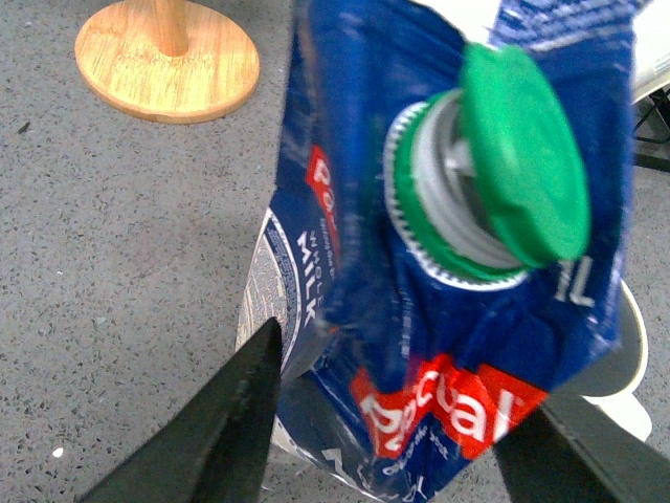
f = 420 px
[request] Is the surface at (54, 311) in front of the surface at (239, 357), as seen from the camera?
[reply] no
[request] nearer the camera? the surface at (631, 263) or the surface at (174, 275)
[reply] surface at (174, 275)
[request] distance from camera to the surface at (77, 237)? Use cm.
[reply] 23
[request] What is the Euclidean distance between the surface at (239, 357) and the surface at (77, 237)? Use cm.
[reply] 20
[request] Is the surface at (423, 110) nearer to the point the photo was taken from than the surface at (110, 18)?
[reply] yes
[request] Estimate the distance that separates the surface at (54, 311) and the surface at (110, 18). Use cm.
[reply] 23
